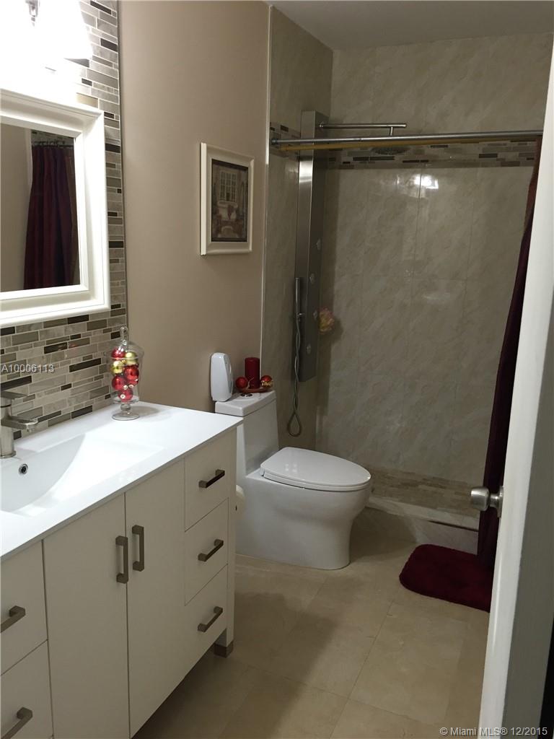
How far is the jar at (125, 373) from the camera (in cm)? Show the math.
Edges: (126, 327), (121, 420)
True size ≈ 29.9 cm
Size in pixels = √((126 - 121)² + (420 - 327)²) = 93 px
Focal length ≈ 620 px
Distance = focal length · true size / size in pixels = 620 · 29.9 / 93 = 199.3 cm
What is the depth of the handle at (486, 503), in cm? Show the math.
Edges: (470, 500), (503, 500)
True size ≈ 6.9 cm
Size in pixels = 503 - 470 = 33 px
Distance = focal length · true size / size in pixels = 620 · 6.9 / 33 = 129.6 cm
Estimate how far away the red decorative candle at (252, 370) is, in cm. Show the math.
Edges: (252, 356), (252, 388)
True size ≈ 15.4 cm
Size in pixels = 388 - 356 = 32 px
Distance = focal length · true size / size in pixels = 620 · 15.4 / 32 = 298.4 cm
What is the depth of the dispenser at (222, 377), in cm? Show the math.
Edges: (221, 352), (222, 402)
True size ≈ 21.5 cm
Size in pixels = √((222 - 221)² + (402 - 352)²) = 50 px
Distance = focal length · true size / size in pixels = 620 · 21.5 / 50 = 266.6 cm
